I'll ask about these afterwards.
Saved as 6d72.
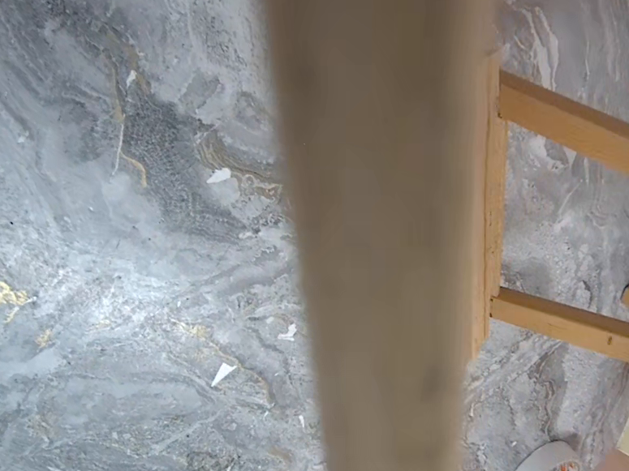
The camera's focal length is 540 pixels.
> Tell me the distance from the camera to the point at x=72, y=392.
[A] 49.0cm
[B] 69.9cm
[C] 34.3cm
C
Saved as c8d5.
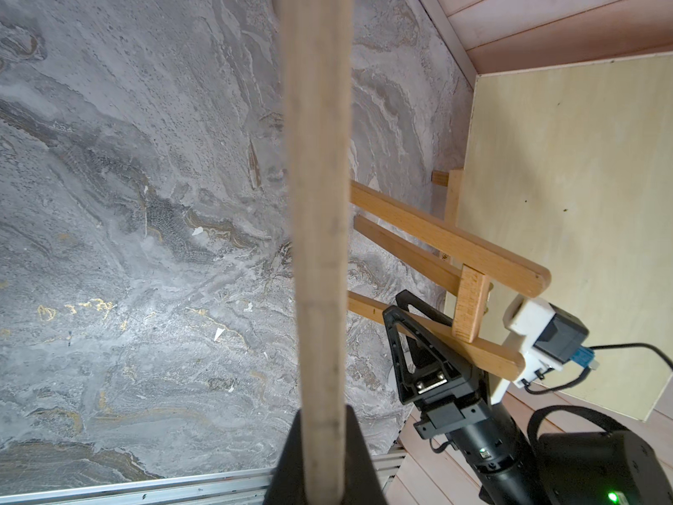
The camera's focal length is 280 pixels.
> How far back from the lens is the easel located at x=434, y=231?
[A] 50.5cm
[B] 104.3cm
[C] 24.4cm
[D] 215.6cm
C
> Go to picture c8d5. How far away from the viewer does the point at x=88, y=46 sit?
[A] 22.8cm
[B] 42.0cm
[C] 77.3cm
A
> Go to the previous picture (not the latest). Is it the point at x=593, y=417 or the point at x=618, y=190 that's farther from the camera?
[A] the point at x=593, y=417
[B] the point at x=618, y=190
A
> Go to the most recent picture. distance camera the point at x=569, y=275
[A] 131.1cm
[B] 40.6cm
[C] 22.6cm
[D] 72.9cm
B
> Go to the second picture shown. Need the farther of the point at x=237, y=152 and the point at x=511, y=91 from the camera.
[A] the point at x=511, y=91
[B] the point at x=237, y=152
A
